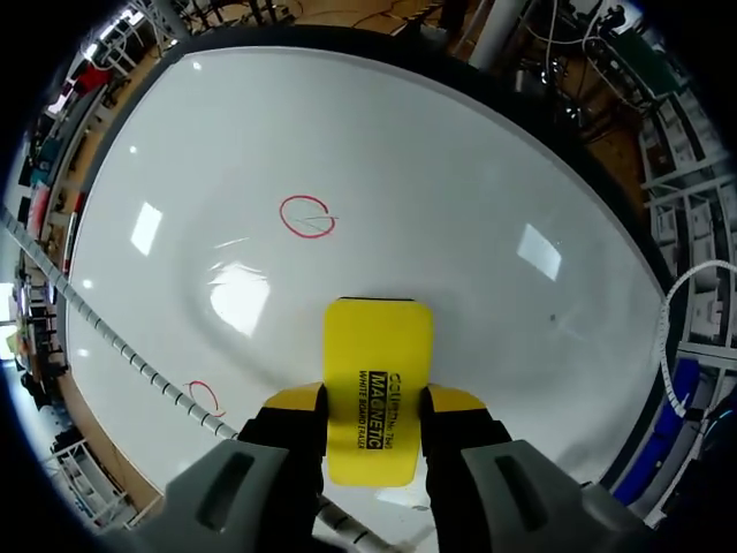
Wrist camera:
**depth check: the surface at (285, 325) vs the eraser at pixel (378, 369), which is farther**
the surface at (285, 325)

